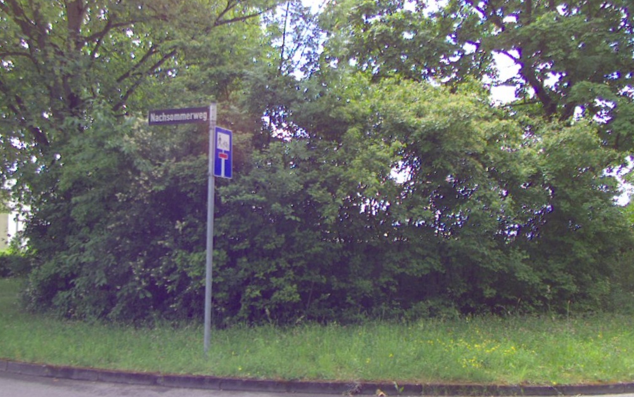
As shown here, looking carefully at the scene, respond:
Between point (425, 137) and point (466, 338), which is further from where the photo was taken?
point (425, 137)

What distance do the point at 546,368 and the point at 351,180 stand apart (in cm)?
362

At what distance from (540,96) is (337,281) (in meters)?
13.3

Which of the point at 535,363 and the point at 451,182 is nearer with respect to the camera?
the point at 535,363

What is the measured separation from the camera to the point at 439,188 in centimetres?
1214

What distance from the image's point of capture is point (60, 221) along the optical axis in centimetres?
1286

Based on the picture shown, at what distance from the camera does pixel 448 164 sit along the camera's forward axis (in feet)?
36.4

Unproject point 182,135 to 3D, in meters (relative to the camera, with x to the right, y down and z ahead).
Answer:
(-2.08, -0.95, 9.62)

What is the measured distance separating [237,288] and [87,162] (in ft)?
11.3

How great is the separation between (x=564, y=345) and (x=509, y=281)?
4278mm

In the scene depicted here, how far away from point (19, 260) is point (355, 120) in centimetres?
815

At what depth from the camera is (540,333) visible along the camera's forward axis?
997 cm

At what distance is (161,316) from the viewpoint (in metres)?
10.1

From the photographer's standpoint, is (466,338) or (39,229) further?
(39,229)

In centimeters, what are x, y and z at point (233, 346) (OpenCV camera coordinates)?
(-110, 189, 819)

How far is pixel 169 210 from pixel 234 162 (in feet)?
4.41

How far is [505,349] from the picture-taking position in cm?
824

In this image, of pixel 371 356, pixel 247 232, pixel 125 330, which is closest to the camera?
pixel 371 356

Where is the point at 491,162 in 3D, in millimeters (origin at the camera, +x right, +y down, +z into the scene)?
(2990, -589, 11969)

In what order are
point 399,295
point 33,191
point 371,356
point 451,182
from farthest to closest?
point 33,191
point 451,182
point 399,295
point 371,356

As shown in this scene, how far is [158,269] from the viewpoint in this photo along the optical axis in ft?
32.7

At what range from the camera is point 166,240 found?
9.98m

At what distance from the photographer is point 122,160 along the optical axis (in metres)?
9.96
